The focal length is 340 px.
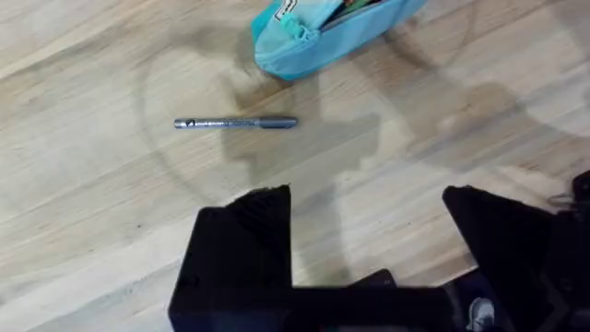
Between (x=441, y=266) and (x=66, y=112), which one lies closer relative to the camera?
(x=66, y=112)

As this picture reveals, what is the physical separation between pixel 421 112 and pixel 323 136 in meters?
0.13

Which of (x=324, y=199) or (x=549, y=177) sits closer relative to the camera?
(x=324, y=199)

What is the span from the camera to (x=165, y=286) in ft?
1.46

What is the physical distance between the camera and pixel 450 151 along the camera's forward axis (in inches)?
17.73

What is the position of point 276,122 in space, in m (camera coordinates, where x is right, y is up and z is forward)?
(-0.020, 0.056, 0.400)

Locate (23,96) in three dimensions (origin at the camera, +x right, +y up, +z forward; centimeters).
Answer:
(-29.3, 8.0, 36.5)

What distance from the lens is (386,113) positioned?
0.42 m

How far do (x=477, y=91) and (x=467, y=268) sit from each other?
0.849 ft

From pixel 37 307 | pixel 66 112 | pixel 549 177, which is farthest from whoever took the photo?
pixel 549 177

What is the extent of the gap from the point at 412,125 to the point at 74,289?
0.48m

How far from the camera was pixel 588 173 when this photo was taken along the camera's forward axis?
0.48 meters

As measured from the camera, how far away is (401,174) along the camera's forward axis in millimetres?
449

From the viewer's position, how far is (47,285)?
42.2 cm

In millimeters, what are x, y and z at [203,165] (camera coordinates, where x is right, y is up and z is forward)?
(-109, 5, 411)

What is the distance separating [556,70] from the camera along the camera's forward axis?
0.44 meters

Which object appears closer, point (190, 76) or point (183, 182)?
point (190, 76)

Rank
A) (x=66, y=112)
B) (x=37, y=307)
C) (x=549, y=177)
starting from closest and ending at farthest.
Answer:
(x=66, y=112), (x=37, y=307), (x=549, y=177)

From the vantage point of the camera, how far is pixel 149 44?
369 mm

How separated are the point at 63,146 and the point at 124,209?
99 mm

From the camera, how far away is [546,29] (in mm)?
424

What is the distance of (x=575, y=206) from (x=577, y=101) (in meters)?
0.15

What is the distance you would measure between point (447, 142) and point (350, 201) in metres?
0.15
